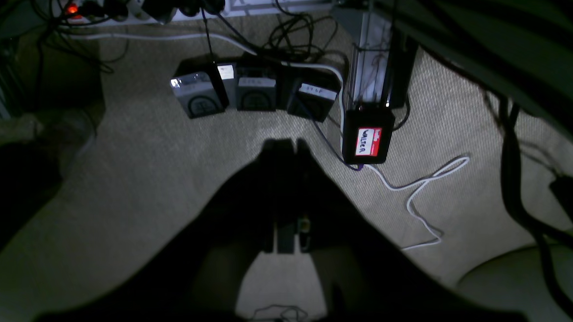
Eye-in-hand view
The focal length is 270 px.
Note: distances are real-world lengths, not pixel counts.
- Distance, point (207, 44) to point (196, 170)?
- 0.346 m
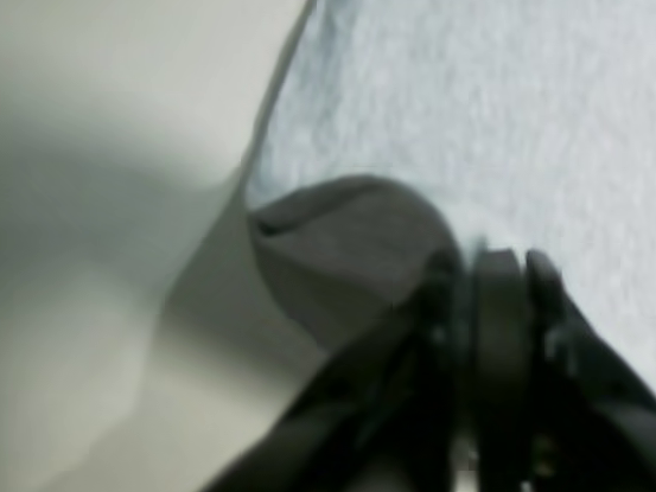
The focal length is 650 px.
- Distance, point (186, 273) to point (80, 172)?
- 0.039 m
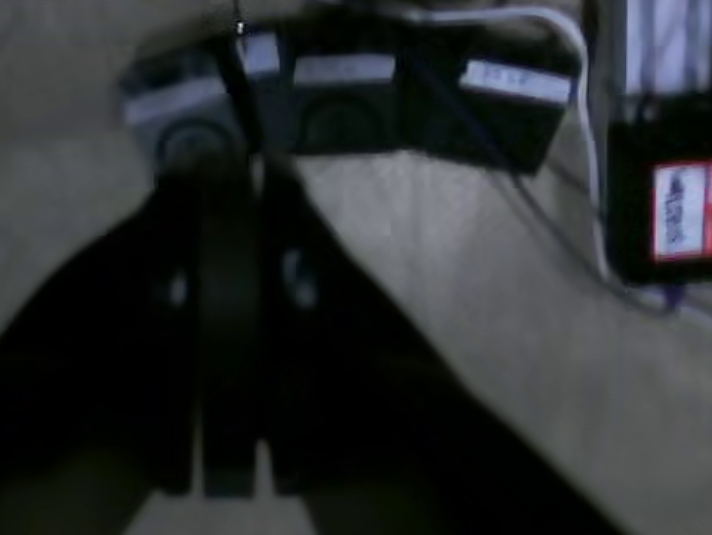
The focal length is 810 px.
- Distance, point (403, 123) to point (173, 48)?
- 0.090 m
